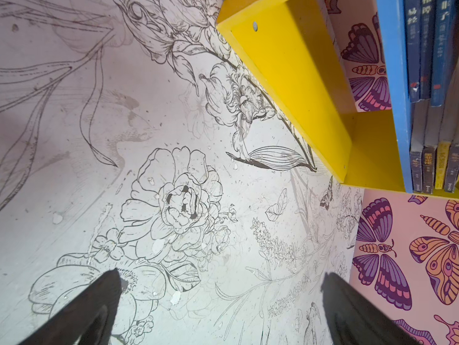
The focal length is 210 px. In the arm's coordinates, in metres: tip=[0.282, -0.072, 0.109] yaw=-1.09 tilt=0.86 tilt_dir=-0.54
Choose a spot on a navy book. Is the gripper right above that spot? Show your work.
Navy book: pixel (411, 10)
Spot straight below the gripper: (127, 229)
Gap right in the image ≈ 0.163 m
Gap up in the image ≈ 0.161 m
Image right, in the arm's axes = (cos(yaw), sin(yaw)) = (cos(-1.09), sin(-1.09)) = (0.462, -0.887)
Image up, in the arm's axes = (-sin(yaw), cos(yaw)) = (0.887, 0.462)
Move = gap right × image right + gap up × image up = 0.163 × (0.462, -0.887) + 0.161 × (0.887, 0.462) = (0.218, -0.070) m
Goal = tip + move = (0.282, -0.072) + (0.218, -0.070) = (0.500, -0.142) m
Distance to move = √(0.218² + (-0.070)²) = 0.229 m
Lined up (within 0.02 m)? 0.229 ≥ 0.02, so no
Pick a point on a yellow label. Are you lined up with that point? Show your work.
Yellow label: pixel (444, 145)
Spot straight below the gripper: (127, 229)
Gap right in the image ≈ 0.365 m
Gap up in the image ≈ 0.067 m
Image right, in the arm's axes = (cos(yaw), sin(yaw)) = (cos(-1.09), sin(-1.09)) = (0.462, -0.887)
Image up, in the arm's axes = (-sin(yaw), cos(yaw)) = (0.887, 0.462)
Move = gap right × image right + gap up × image up = 0.365 × (0.462, -0.887) + 0.067 × (0.887, 0.462) = (0.228, -0.293) m
Goal = tip + move = (0.282, -0.072) + (0.228, -0.293) = (0.510, -0.365) m
Distance to move = √(0.228² + (-0.293)²) = 0.371 m
Lined up (within 0.02 m)? 0.371 ≥ 0.02, so no
